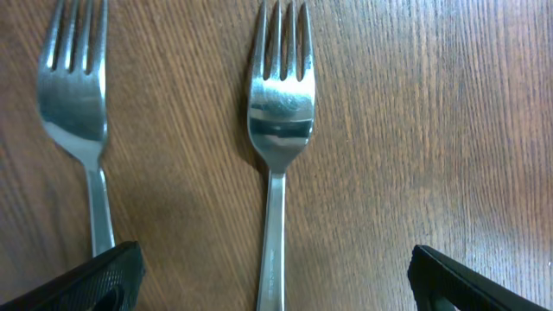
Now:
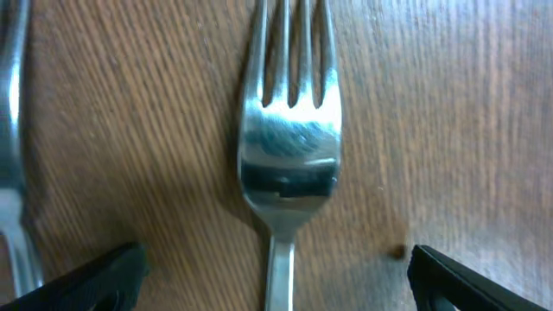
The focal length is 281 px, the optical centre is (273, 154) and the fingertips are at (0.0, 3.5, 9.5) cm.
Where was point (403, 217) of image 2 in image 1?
[363, 162]
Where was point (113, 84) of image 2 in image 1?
[160, 65]
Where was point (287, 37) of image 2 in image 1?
[280, 33]
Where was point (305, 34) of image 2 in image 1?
[292, 31]
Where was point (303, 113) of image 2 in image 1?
[290, 84]
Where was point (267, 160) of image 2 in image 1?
[266, 117]
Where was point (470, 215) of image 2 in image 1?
[412, 162]
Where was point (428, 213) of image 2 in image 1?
[381, 160]
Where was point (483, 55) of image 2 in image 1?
[416, 46]
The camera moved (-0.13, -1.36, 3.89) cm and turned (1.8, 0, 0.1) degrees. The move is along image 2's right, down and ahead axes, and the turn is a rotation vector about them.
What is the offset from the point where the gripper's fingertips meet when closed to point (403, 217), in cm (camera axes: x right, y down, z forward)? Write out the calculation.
Match in image 1: (363, 162)
Lens distortion: small
Corrected for the turn = (363, 162) rotated by (-1.8, 0, -0.1) degrees = (363, 171)
Parallax in y = 171 - 217 = -46 px
Pixels from centre = 171 - 154 = 17 px
Depth = (focal length * move down - pixels from centre * move ahead) / parallax = (281 * (-1.36) - 17 * 3.89) / (-46) = (-382.16 - 66.13) / (-46) = -448.29 / (-46) = 9.7 cm
Right of the camera = (x - centre x) * depth / focal length = (403 - 273) * 9.7 / 281 = 4.5 cm
Down from the camera = (y - centre y) * depth / focal length = (217 - 154) * 9.7 / 281 = 2.2 cm
Offset = (right, down, depth) - fingertips = (4.5, 2.2, 9.7) - (0.0, 3.5, 9.5) = (4.5, -1.3, 0.2) cm
Between the fingers? maybe
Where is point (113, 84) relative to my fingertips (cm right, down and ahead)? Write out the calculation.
Match in image 1: (160, 65)
Lens distortion: small
Corrected for the turn = (160, 65) rotated by (-1.8, 0, -0.1) degrees = (161, 75)
Parallax in x = 161 - 113 = 48 px
Pixels from centre = 161 - 273 = -112 px
Depth = (focal length * move right - pixels from centre * move ahead) / parallax = (281 * (-0.13) - (-112) * 3.89) / 48 = (-36.53 - (-435.68)) / 48 = 399.15 / 48 = 8.3 cm
Right of the camera = (x - centre x) * depth / focal length = (113 - 273) * 8.3 / 281 = -4.7 cm
Down from the camera = (y - centre y) * depth / focal length = (84 - 154) * 8.3 / 281 = -2.1 cm
Offset = (right, down, depth) - fingertips = (-4.7, -2.1, 8.3) - (0.0, 3.5, 9.5) = (-4.7, -5.6, -1.2) cm
Between the fingers? no
